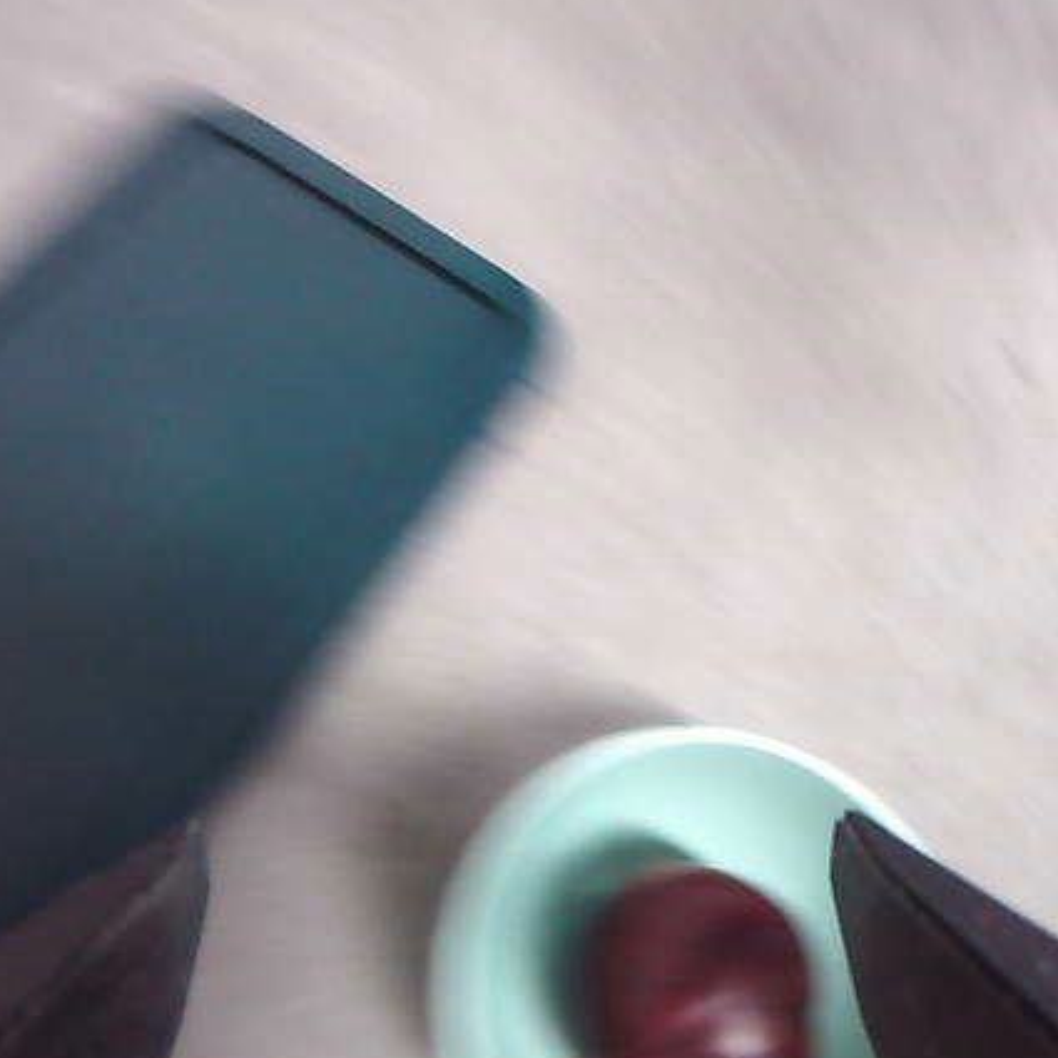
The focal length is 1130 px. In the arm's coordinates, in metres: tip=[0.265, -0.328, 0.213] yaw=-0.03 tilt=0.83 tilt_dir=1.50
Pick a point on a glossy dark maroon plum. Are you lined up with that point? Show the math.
Glossy dark maroon plum: pixel (695, 974)
Spot straight below the gripper: (499, 1025)
Offset right in the picture: about 0.042 m
Offset up in the picture: about 0.005 m
Picture right, in the arm's axes = (cos(yaw), sin(yaw)) = (cos(-0.03), sin(-0.03)) = (1.000, -0.030)
Picture up, in the arm's axes = (-sin(yaw), cos(yaw)) = (0.030, 1.000)
Move = offset right * picture right + offset up * picture up = 0.042 * (1.000, -0.030) + 0.005 * (0.030, 1.000) = (0.042, 0.004) m
New position = tip + move = (0.265, -0.328) + (0.042, 0.004) = (0.307, -0.324) m
Length of the move = sqrt(0.042^2 + 0.004^2) = 0.042 m
Lined up (within 0.02 m)? 0.042 >= 0.02, so no
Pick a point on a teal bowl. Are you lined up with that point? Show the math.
Teal bowl: pixel (740, 802)
Spot straight below the gripper: (499, 1025)
Offset right in the picture: about 0.065 m
Offset up in the picture: about 0.056 m
Picture right, in the arm's axes = (cos(yaw), sin(yaw)) = (cos(-0.03), sin(-0.03)) = (1.000, -0.030)
Picture up, in the arm's axes = (-sin(yaw), cos(yaw)) = (0.030, 1.000)
Move = offset right * picture right + offset up * picture up = 0.065 * (1.000, -0.030) + 0.056 * (0.030, 1.000) = (0.067, 0.054) m
New position = tip + move = (0.265, -0.328) + (0.067, 0.054) = (0.332, -0.274) m
Length of the move = sqrt(0.067^2 + 0.054^2) = 0.086 m
Lined up (within 0.02 m)? 0.086 >= 0.02, so no
